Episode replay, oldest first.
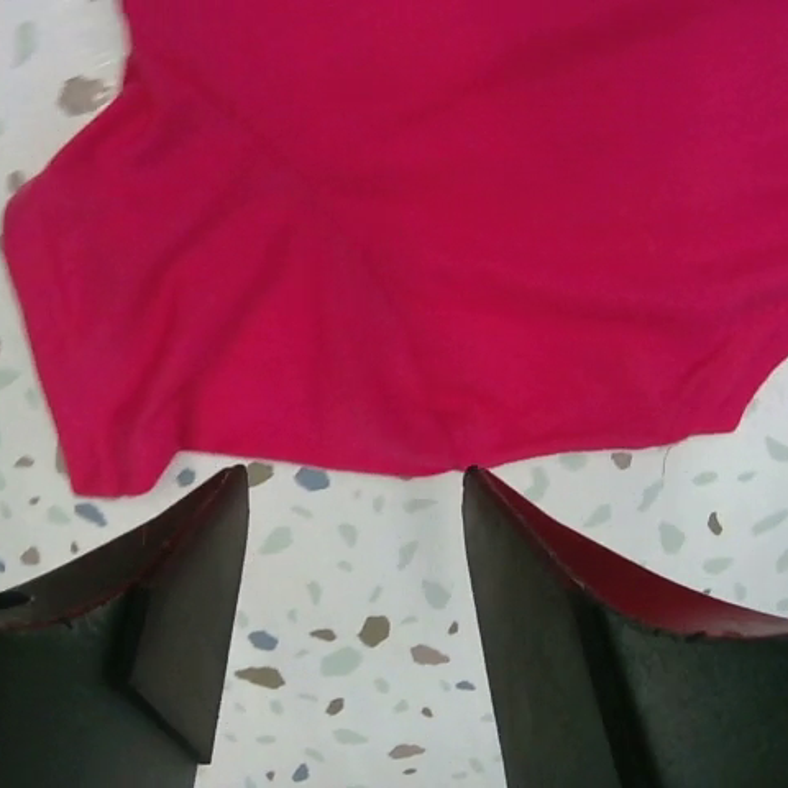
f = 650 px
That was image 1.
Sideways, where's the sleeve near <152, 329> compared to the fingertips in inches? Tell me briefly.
For the sleeve near <152, 329>: 3 in left.
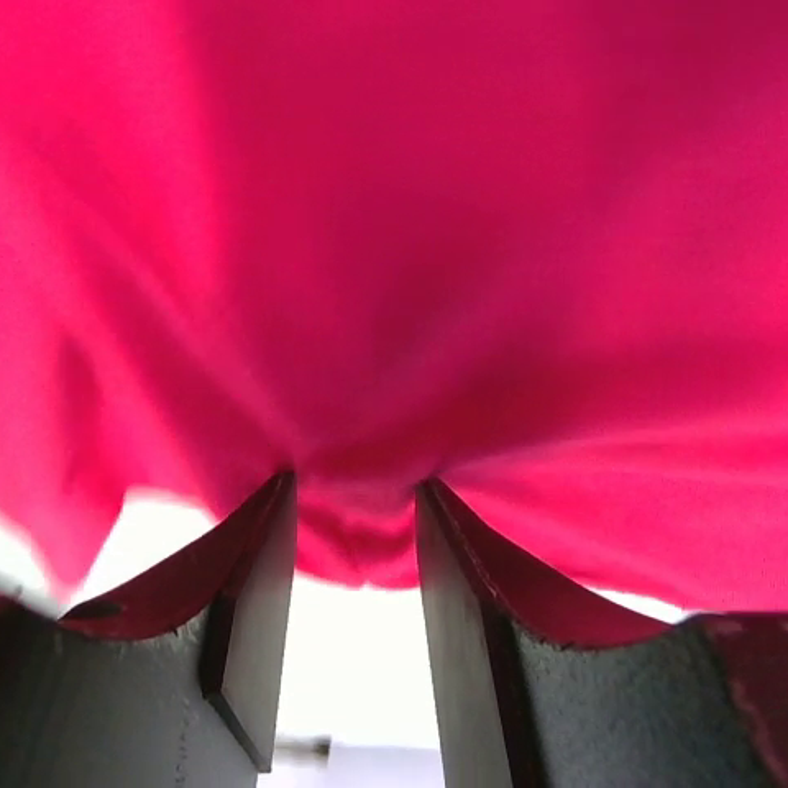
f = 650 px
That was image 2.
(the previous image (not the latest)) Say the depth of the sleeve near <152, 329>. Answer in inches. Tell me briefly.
Somewhere near 10 in.
